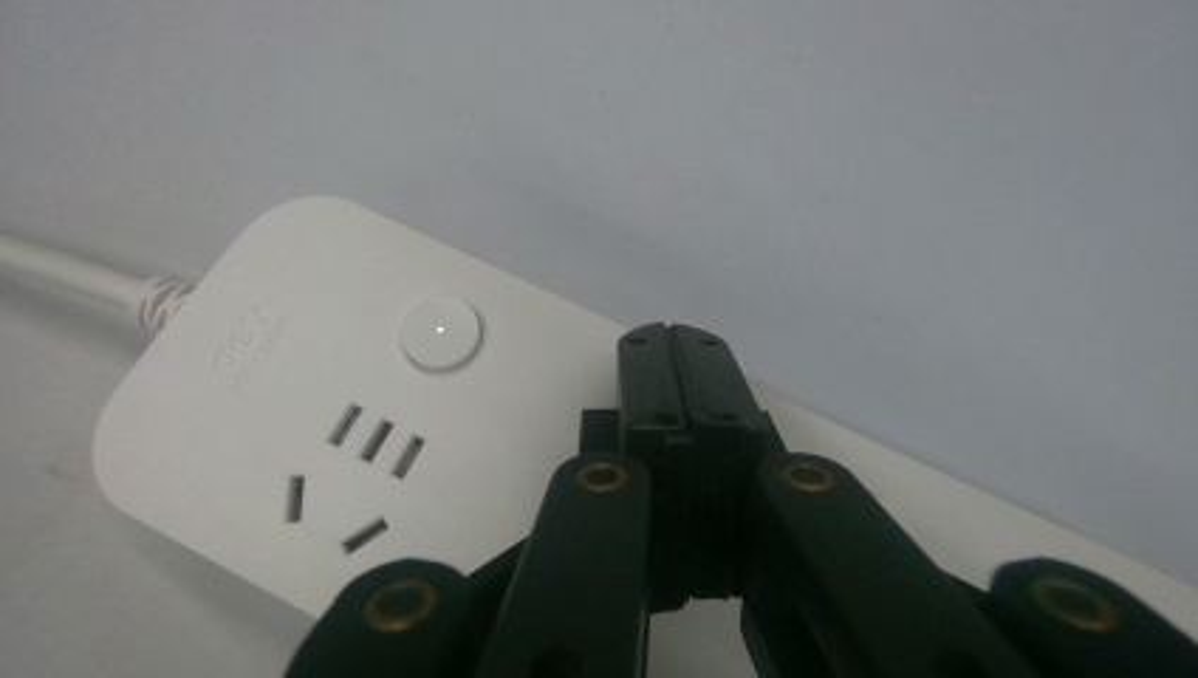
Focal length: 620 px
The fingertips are 3 cm off the table.
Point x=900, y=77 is 0 cm above the table.
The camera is 14 cm above the table.
